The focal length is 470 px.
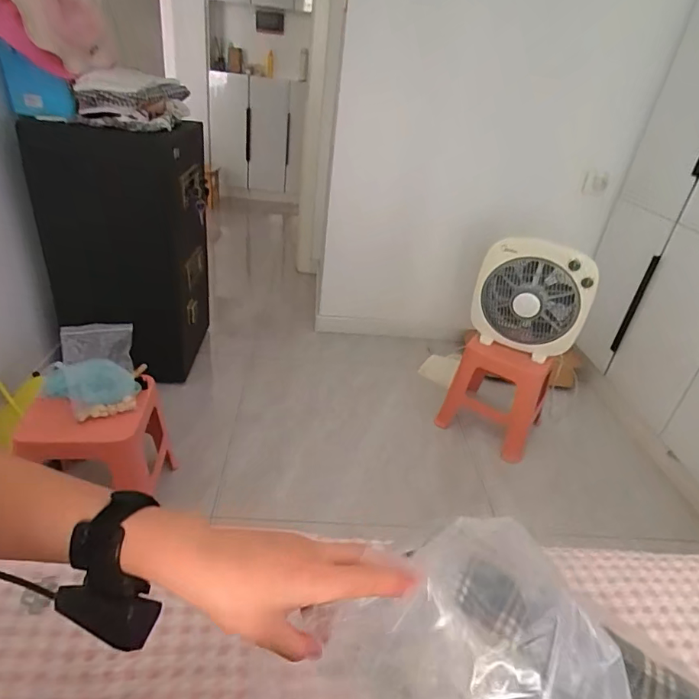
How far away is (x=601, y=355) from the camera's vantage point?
2.010 m

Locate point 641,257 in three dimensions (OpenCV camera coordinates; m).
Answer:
(1.142, -0.360, 1.850)

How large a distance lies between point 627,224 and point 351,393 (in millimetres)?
1288

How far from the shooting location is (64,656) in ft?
1.828

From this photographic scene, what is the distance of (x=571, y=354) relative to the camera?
208.8 cm

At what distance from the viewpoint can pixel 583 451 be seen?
1949mm

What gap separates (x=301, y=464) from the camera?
1.604 meters

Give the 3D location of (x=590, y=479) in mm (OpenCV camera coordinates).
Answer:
(953, 514, 1891)

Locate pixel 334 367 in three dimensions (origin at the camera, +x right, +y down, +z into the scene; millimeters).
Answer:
(-66, 76, 1954)

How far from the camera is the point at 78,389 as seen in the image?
3.572 feet

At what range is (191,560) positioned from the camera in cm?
31.0

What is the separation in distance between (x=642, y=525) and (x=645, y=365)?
59.8 cm

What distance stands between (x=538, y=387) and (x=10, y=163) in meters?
1.795

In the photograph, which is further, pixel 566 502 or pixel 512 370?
pixel 566 502

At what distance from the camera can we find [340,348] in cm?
208.3

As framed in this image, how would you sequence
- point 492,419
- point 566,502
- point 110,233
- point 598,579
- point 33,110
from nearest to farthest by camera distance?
point 598,579 → point 33,110 → point 110,233 → point 492,419 → point 566,502

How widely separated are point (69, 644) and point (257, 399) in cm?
128.4

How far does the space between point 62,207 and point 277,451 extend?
3.481 feet

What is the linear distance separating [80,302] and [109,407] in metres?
0.766

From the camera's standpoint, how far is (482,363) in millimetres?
1664

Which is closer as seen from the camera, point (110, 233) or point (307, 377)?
point (110, 233)

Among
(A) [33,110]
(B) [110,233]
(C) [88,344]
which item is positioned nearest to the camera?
(C) [88,344]

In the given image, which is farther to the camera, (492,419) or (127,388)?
(492,419)
